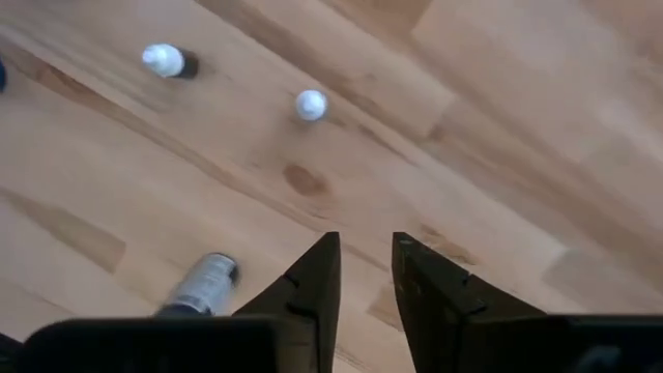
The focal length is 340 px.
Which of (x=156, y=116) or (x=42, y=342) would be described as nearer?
(x=42, y=342)

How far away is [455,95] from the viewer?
0.23 metres

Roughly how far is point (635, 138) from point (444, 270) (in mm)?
254

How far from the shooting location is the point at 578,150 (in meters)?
0.24

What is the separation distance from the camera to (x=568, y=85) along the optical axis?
0.23 meters

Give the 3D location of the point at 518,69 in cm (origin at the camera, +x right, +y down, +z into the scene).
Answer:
(12.3, -8.0, 22.7)

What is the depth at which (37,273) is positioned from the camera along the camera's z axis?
0.877ft

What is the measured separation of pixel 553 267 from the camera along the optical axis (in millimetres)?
264

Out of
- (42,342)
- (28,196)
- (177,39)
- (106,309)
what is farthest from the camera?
(106,309)

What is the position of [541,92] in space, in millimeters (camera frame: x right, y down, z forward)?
(141, -66, 231)

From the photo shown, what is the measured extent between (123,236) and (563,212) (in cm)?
33.8

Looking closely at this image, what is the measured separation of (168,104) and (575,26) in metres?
0.28

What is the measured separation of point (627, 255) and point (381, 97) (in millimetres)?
229

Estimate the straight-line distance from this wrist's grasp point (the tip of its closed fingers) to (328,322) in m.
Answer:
0.04

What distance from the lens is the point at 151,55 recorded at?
18.2cm

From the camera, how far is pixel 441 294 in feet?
0.22

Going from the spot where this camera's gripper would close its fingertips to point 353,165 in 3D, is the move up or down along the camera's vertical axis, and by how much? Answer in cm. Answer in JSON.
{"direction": "up", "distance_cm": 3.5}

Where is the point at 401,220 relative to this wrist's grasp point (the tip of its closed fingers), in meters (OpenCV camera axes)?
(0.038, 0.006, 0.146)

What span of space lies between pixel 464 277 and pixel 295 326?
43mm

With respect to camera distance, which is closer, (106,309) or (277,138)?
(277,138)

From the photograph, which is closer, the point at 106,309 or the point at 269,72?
the point at 269,72

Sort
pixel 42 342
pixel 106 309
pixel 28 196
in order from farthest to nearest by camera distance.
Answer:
1. pixel 106 309
2. pixel 28 196
3. pixel 42 342

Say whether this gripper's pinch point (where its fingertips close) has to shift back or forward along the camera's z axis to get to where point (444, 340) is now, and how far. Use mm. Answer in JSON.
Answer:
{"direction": "back", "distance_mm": 44}

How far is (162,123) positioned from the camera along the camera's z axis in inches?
9.33

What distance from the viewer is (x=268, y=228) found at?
0.26m

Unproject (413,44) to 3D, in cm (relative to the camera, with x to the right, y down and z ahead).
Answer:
(5.1, -9.6, 22.4)

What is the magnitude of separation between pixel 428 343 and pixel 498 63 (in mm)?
212
